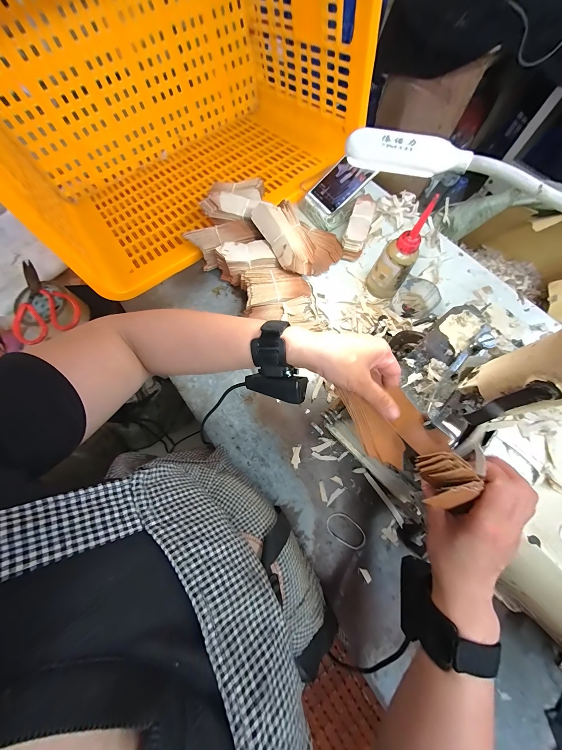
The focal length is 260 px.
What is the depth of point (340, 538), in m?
0.389
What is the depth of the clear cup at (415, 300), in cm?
47.6
